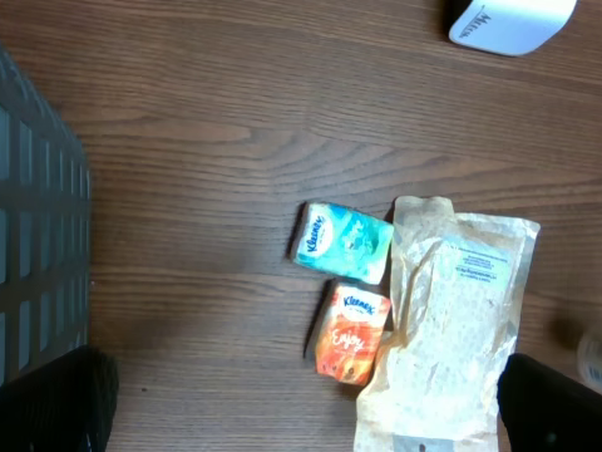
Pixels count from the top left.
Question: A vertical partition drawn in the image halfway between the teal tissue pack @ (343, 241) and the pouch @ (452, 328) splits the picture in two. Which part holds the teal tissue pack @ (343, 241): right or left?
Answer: left

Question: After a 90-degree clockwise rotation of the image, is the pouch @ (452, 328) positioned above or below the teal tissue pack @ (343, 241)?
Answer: below

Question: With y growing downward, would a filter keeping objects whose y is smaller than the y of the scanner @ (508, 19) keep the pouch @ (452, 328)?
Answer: no

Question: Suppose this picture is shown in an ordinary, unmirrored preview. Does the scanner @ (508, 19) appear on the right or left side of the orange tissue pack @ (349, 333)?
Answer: right

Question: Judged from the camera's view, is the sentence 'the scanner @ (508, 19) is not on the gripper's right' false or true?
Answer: false

